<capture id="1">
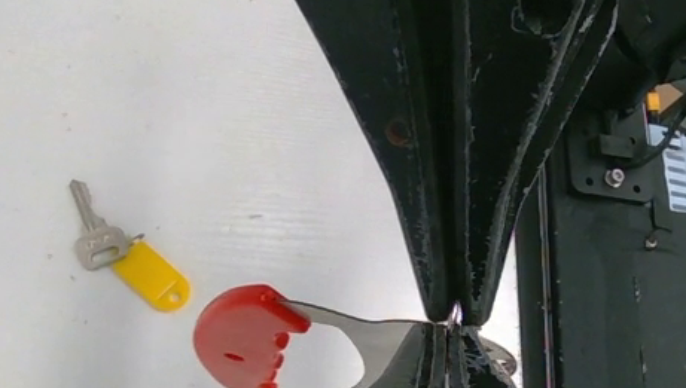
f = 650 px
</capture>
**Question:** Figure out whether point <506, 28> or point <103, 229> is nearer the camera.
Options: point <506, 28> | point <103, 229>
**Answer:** point <506, 28>

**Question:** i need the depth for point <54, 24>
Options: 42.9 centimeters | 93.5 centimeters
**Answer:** 42.9 centimeters

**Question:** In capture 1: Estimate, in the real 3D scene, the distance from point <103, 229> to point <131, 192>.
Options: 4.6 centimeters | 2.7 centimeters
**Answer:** 2.7 centimeters

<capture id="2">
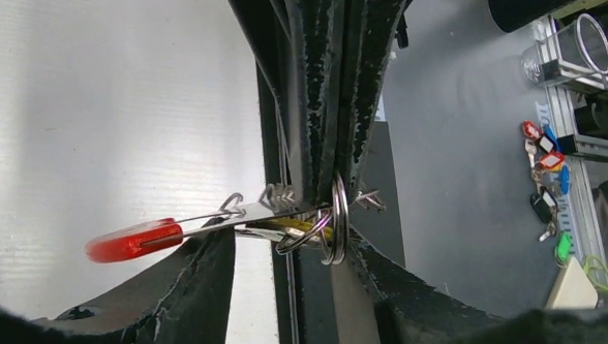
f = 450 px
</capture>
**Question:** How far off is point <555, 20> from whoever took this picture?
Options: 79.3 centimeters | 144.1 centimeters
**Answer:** 79.3 centimeters

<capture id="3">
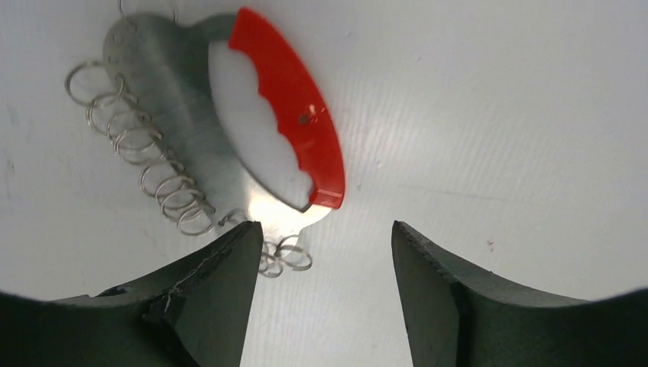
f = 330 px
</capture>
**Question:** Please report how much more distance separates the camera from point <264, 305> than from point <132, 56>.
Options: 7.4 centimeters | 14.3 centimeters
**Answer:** 7.4 centimeters

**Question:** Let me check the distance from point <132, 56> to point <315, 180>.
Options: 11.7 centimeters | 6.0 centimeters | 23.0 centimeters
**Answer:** 11.7 centimeters

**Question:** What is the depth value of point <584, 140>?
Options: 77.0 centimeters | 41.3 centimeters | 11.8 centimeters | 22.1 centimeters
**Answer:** 22.1 centimeters

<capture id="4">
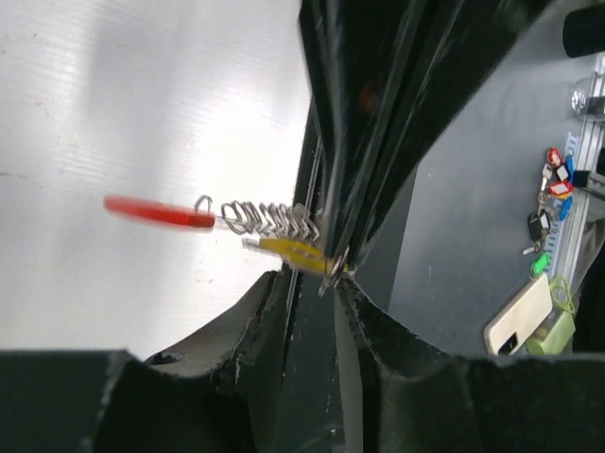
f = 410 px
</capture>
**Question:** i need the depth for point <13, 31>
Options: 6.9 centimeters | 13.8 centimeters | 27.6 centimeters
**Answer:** 27.6 centimeters

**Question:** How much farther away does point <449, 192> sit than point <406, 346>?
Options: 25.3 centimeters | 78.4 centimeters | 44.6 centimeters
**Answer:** 44.6 centimeters

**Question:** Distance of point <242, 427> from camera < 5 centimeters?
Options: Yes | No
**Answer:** No

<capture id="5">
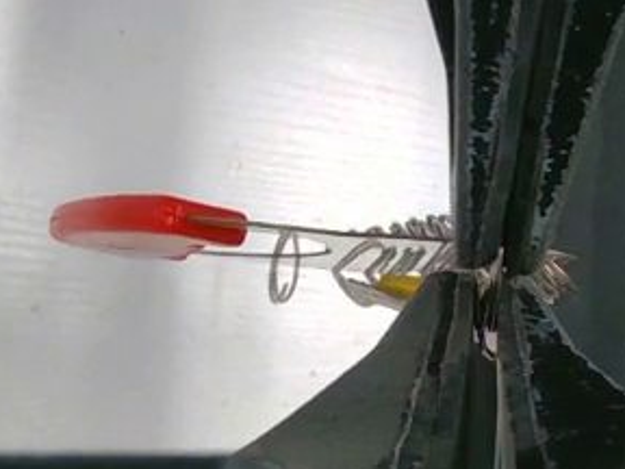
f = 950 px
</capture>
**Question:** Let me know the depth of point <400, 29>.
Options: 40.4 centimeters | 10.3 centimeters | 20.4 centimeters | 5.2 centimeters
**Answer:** 40.4 centimeters

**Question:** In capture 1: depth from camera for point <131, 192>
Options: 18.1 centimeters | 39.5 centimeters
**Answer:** 39.5 centimeters

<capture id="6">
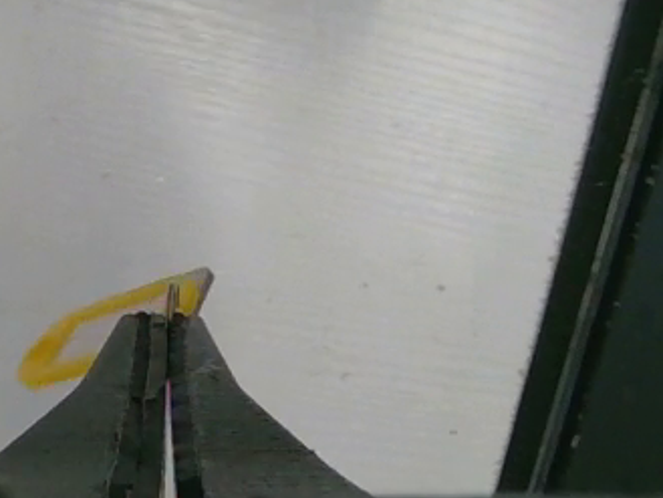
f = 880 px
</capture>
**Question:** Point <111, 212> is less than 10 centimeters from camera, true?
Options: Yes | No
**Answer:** No

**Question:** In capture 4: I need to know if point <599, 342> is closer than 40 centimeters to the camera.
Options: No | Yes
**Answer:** No

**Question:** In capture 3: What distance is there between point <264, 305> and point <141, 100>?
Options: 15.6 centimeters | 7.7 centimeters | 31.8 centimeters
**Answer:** 15.6 centimeters

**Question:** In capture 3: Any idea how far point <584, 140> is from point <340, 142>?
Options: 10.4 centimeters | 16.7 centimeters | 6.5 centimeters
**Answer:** 16.7 centimeters

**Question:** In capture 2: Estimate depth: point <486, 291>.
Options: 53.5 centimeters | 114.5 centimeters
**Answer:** 53.5 centimeters

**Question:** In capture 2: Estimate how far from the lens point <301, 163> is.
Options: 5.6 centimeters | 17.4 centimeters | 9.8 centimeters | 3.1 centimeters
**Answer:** 9.8 centimeters

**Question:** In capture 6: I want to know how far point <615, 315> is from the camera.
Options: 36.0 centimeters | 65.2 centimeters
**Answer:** 36.0 centimeters

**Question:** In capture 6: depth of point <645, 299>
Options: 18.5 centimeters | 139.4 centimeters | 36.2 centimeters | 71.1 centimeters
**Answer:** 36.2 centimeters

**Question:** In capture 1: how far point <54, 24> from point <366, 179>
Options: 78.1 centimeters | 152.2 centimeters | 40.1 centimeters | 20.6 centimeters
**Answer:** 20.6 centimeters

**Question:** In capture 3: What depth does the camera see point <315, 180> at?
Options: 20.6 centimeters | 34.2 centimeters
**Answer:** 20.6 centimeters

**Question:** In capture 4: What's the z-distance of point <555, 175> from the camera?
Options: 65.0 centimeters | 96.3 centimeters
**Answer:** 65.0 centimeters

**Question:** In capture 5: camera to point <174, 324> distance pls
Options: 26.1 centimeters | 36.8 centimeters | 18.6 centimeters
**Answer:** 36.8 centimeters

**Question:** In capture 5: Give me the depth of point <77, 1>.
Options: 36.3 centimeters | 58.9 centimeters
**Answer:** 36.3 centimeters

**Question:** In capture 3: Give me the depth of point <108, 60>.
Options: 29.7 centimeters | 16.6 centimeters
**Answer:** 16.6 centimeters

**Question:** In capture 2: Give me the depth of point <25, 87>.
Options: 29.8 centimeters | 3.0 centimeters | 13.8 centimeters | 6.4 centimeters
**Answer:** 29.8 centimeters

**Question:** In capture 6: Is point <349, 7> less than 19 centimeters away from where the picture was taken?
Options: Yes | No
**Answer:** No

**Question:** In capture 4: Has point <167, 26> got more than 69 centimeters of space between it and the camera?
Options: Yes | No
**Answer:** No

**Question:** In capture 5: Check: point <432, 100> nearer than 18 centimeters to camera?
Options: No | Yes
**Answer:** No

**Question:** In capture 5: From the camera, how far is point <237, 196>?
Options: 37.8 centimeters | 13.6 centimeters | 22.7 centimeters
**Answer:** 37.8 centimeters

